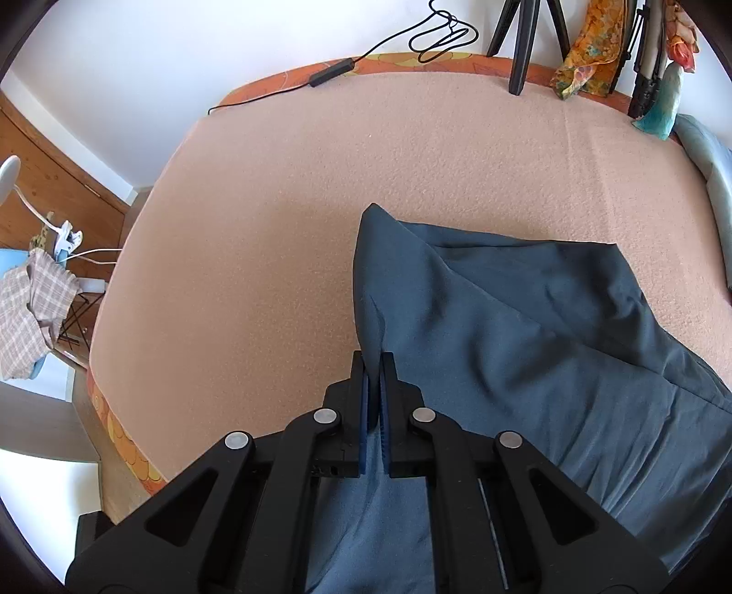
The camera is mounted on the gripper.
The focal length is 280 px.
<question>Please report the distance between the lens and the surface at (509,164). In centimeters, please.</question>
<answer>19.7 centimetres.</answer>
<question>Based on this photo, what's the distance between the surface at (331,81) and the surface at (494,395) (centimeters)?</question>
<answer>40.1 centimetres.</answer>
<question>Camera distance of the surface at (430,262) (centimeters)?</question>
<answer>15.9 centimetres.</answer>
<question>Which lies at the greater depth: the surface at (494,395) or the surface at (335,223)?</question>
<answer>The surface at (335,223).</answer>
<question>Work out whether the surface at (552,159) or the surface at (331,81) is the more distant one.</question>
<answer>The surface at (331,81).</answer>
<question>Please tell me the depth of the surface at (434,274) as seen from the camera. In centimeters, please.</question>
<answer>15.6 centimetres.</answer>
